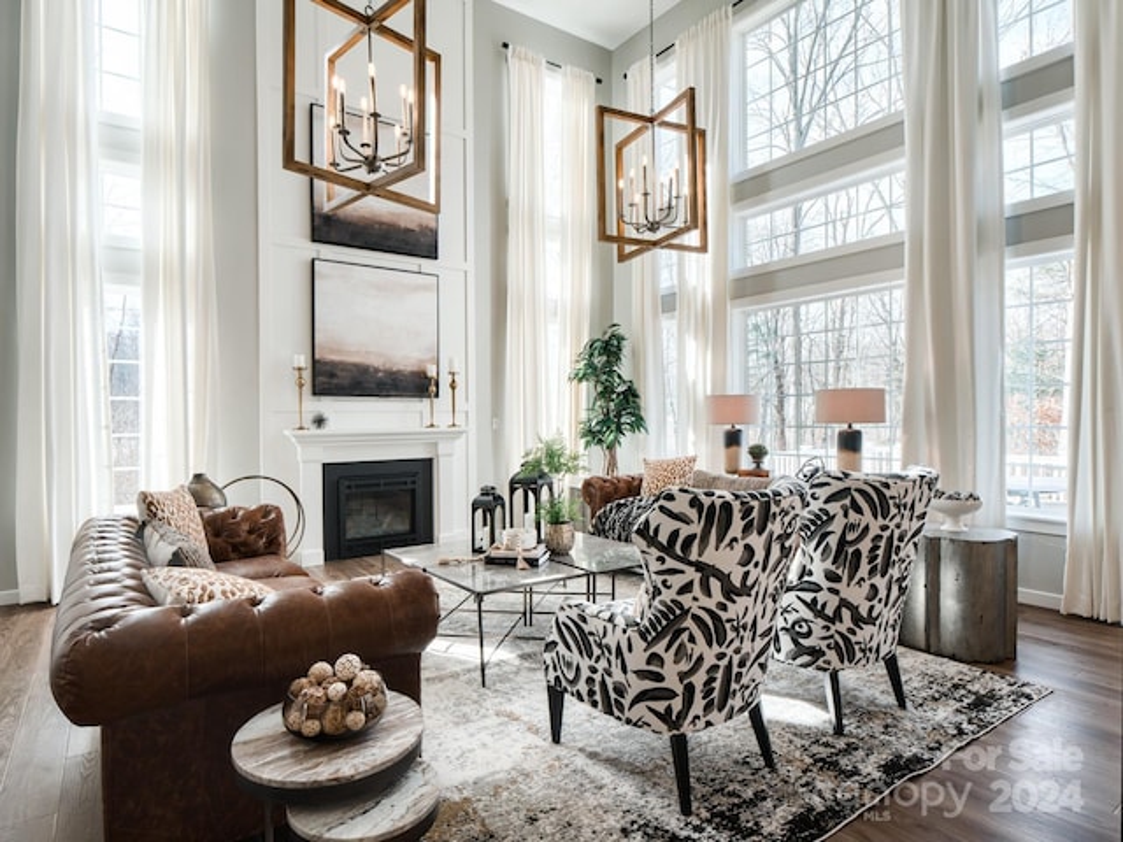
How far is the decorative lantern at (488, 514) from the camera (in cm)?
395.8
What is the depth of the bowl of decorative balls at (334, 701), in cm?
166.4
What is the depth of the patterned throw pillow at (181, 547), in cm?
276.0
